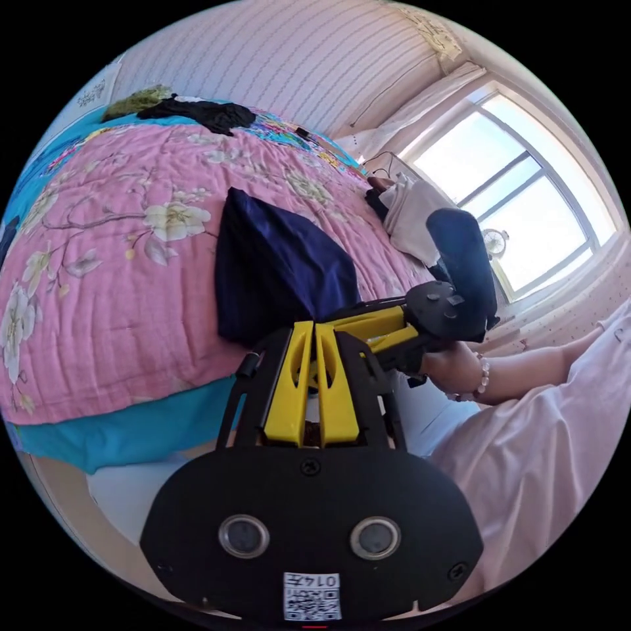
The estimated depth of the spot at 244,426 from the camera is 2.4 inches.
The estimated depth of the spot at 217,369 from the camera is 7.6 inches.
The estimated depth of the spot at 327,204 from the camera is 20.7 inches.
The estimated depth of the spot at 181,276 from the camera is 7.8 inches.
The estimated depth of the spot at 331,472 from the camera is 1.7 inches.
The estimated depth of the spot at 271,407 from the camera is 2.7 inches.
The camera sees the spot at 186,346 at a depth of 7.1 inches.
